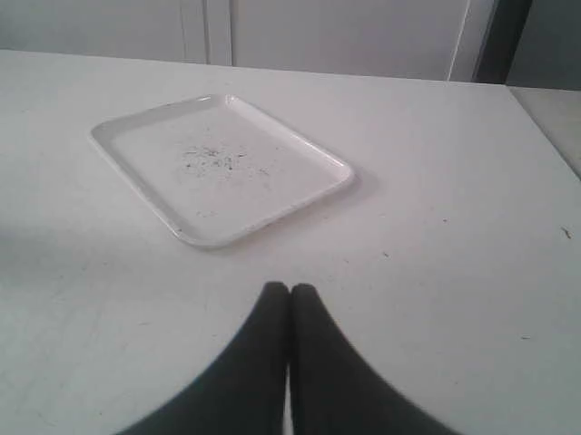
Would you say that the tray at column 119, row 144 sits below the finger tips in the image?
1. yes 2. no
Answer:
2.
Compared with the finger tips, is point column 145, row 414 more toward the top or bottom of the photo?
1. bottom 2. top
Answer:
1.
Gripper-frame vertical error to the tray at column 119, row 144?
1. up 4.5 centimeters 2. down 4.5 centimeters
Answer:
2.
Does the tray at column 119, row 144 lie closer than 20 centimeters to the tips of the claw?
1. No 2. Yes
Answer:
1.
